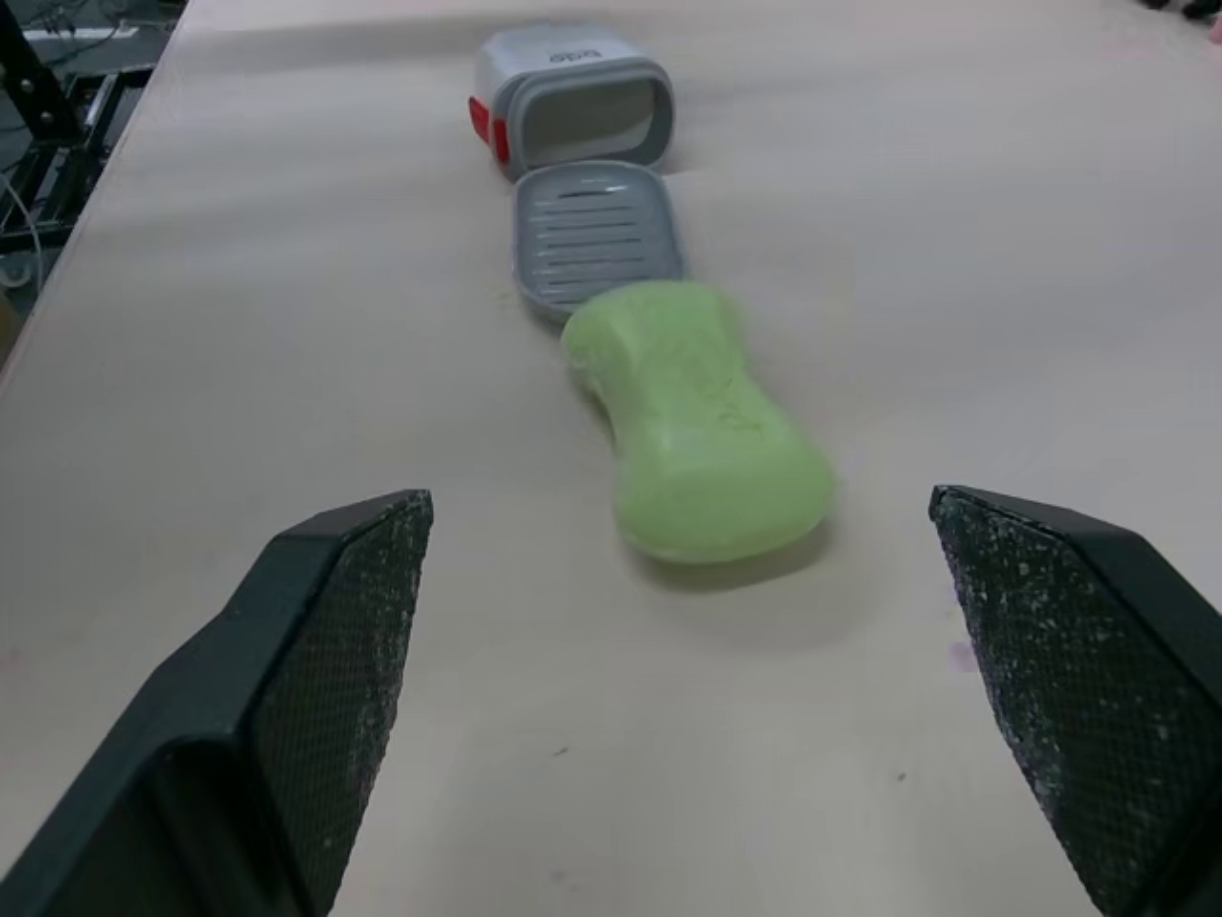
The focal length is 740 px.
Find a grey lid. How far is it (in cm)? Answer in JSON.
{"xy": [596, 234], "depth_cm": 25.9}
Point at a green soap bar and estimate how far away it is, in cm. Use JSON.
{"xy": [722, 482], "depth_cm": 16.4}
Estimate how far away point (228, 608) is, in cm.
6.6
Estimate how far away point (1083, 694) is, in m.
0.072
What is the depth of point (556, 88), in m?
0.266
